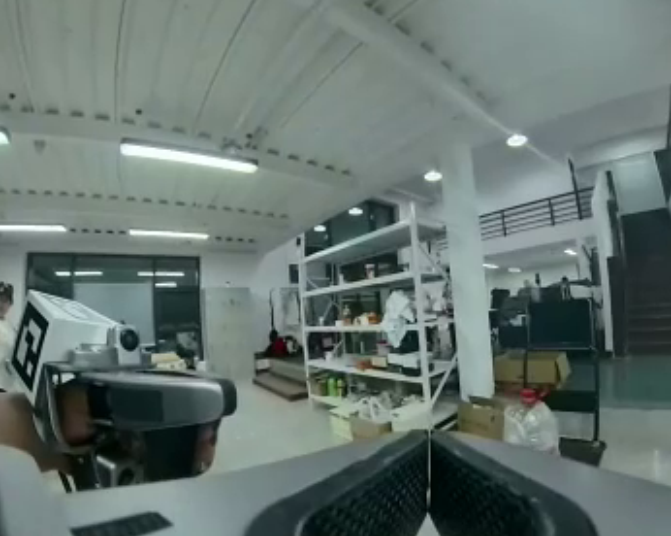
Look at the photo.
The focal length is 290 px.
further back: the jug near (534, 422) or the point at (547, 358) - The point at (547, 358)
viewer distance to the point at (627, 329) - 2.35 meters
depth at the point at (578, 364) - 2.47 meters
the point at (223, 327) or the point at (633, 72) in front - The point at (633, 72)
the point at (330, 131) distance from viewpoint - 2.85 meters
the point at (359, 101) depth estimate - 2.40 meters
point-to-point distance the jug near (534, 422)–the point at (223, 327) - 6.00 meters
